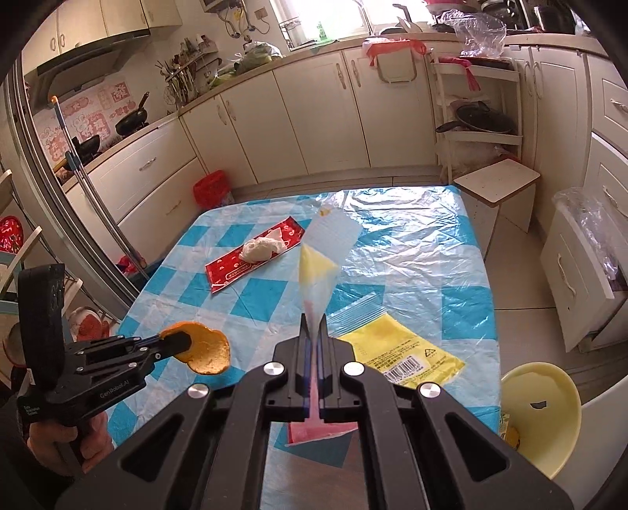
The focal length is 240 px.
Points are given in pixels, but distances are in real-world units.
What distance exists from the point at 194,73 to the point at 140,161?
94.3 centimetres

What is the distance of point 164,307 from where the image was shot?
306 mm

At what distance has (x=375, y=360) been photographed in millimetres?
176

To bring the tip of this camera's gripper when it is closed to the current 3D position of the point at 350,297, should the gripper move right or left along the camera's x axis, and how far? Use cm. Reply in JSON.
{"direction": "right", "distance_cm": 3.5}

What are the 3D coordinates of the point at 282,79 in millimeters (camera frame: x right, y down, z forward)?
(-162, -930, 957)

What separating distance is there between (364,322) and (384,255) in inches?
3.36

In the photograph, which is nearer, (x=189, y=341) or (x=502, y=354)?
(x=189, y=341)

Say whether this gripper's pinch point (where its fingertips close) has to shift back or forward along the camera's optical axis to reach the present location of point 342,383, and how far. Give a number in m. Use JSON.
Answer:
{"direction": "back", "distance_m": 0.054}

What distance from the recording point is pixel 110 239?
899mm

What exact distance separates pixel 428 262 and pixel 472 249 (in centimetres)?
5.6

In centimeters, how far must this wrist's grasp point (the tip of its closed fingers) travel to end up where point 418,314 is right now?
11.3

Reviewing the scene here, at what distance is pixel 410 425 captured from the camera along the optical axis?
6.2 cm

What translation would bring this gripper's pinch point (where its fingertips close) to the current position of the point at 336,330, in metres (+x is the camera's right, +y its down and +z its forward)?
(0.019, 0.024, 0.082)

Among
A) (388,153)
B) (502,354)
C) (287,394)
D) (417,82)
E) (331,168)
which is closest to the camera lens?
(287,394)

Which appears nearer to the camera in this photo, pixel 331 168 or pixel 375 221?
pixel 375 221

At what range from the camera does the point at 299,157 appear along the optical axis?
1.290 m

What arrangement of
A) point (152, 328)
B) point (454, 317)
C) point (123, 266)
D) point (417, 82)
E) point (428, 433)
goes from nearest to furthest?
1. point (428, 433)
2. point (454, 317)
3. point (152, 328)
4. point (417, 82)
5. point (123, 266)

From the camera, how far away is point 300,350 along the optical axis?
0.300 ft

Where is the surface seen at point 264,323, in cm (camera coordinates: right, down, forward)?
(-5.1, 6.3, 24.1)

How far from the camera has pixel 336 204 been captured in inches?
13.95

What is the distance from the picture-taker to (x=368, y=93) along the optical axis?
2.984 ft

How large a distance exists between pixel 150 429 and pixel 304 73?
1.302 meters

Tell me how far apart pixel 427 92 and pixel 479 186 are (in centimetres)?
60.4

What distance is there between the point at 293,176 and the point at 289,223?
3.768 ft

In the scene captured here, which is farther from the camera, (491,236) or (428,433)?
(491,236)

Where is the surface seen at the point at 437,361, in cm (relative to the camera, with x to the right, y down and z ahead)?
(9.5, 7.6, 15.8)

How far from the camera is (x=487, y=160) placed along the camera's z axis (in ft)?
2.463
